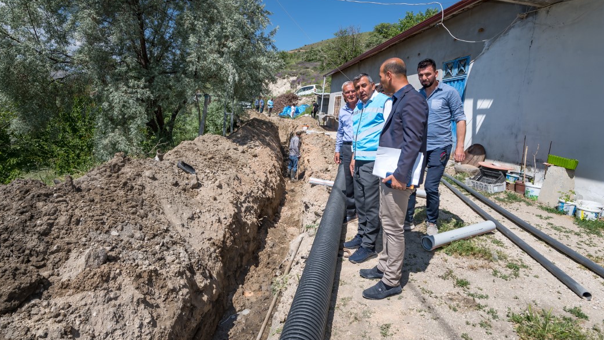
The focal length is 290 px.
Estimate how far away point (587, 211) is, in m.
4.426
